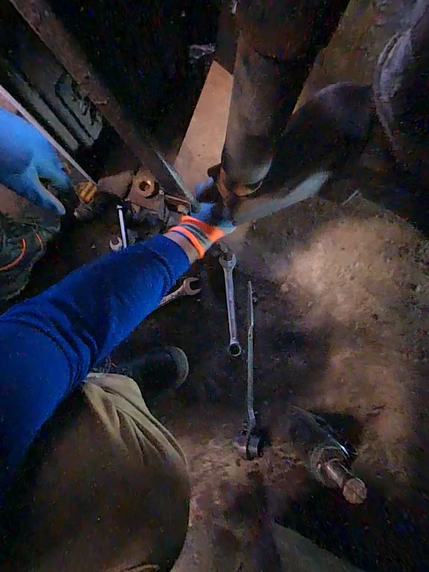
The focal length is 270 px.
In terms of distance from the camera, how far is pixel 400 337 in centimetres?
64.1

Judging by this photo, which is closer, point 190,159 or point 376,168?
point 376,168

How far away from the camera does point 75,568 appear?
6.85 inches

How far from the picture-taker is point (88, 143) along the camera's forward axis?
29.1 cm

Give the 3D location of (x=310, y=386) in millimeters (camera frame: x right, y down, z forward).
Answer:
(216, 228, 619)

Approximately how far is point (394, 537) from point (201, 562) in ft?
1.175

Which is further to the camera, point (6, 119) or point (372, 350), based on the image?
point (372, 350)

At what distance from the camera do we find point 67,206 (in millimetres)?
616

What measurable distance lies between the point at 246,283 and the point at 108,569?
21.18 inches

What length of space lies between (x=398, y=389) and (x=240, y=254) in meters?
0.470

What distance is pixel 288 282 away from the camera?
66.1 cm

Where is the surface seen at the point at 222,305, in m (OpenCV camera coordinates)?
(0.019, 0.045, 0.645)

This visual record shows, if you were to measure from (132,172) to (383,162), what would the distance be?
1.027 feet

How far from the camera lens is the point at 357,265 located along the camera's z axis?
66.3 cm

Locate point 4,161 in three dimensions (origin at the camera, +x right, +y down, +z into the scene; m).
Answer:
(-0.245, -0.145, 0.319)

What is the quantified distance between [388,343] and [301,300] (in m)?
0.225

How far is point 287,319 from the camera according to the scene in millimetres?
643

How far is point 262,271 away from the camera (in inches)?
26.18

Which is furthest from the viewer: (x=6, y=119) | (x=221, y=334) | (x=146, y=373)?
(x=221, y=334)

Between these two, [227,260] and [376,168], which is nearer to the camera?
[376,168]

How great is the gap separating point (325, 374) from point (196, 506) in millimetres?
390

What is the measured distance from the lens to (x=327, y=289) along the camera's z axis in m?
0.658

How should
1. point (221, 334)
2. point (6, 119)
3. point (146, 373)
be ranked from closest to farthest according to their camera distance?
point (6, 119) < point (146, 373) < point (221, 334)
